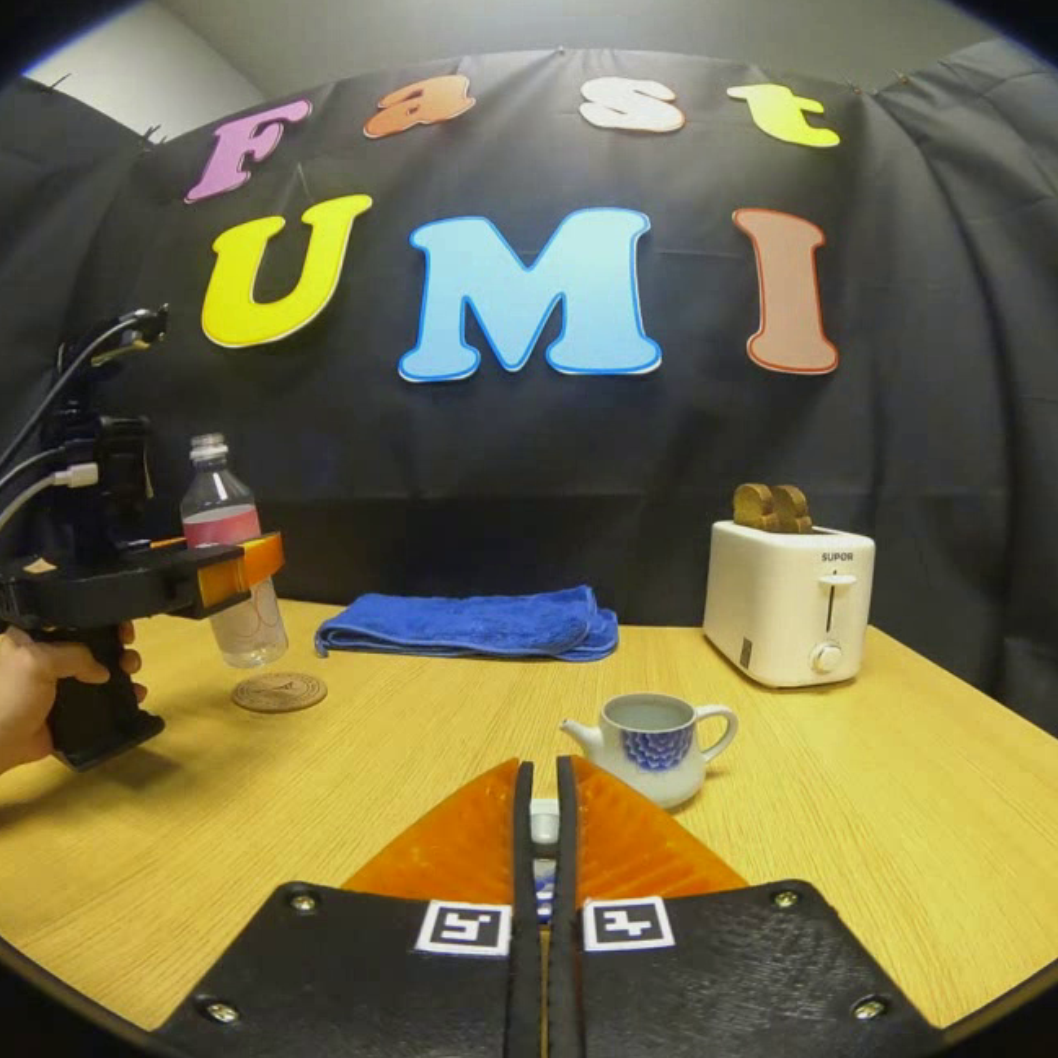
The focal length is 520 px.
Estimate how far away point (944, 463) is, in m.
0.592
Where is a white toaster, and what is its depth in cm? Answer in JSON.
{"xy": [786, 600], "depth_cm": 44.5}
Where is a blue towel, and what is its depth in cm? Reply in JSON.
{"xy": [555, 625], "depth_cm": 59.8}
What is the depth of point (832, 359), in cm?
65.0
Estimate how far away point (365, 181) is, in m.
0.661
